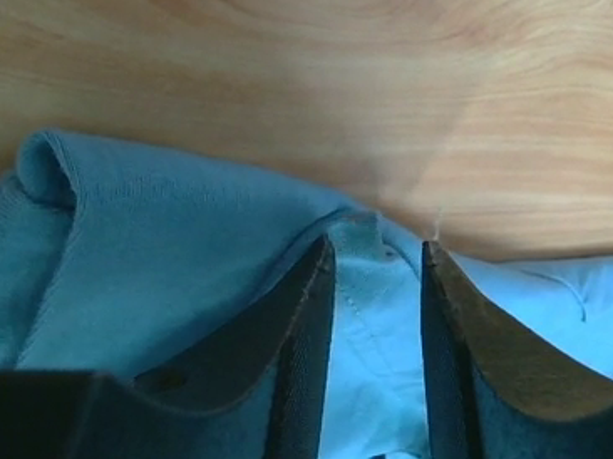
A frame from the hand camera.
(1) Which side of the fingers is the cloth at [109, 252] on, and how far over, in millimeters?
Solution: Left 42 mm
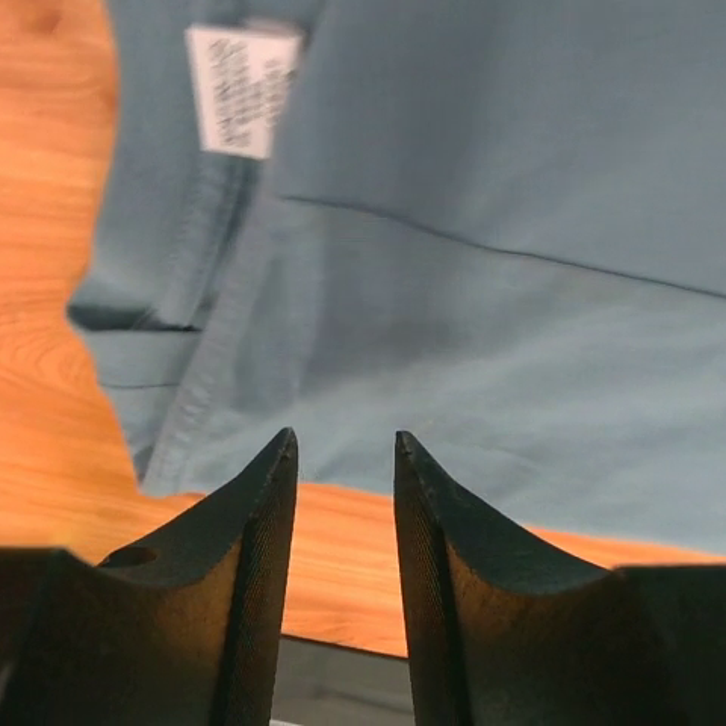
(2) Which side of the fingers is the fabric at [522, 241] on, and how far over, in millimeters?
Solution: Right 40 mm
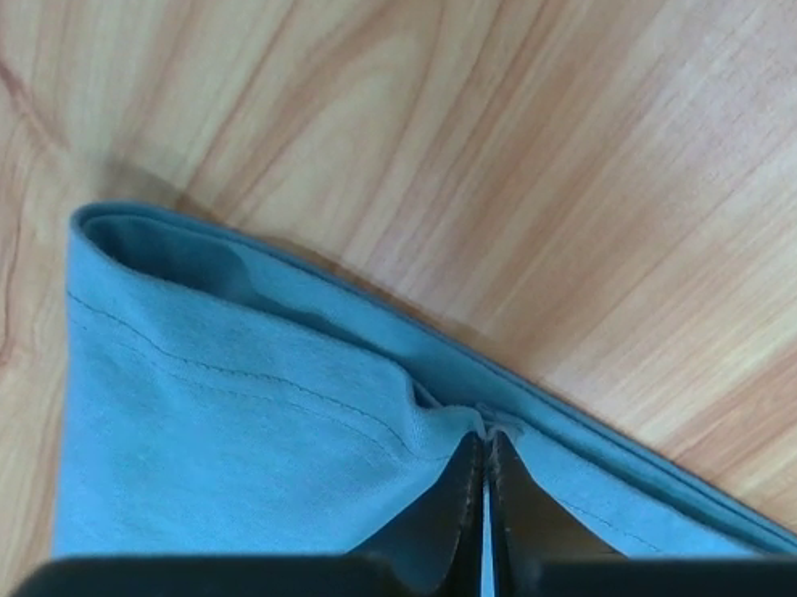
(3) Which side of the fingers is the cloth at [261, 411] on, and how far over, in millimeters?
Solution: Left 57 mm
